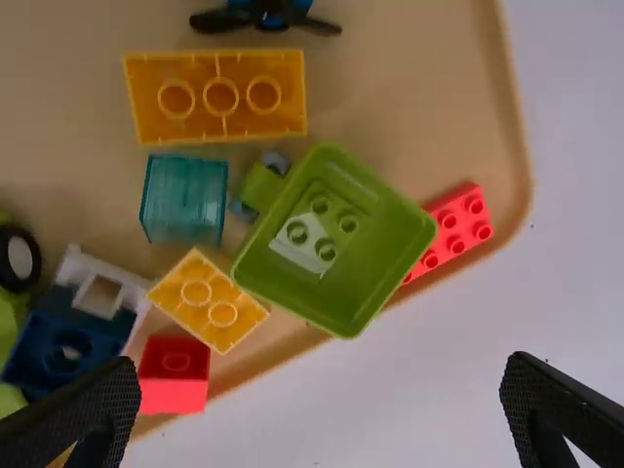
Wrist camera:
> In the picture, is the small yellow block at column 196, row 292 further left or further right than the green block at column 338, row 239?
Left.
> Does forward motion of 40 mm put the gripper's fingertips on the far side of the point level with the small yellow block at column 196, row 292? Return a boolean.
False
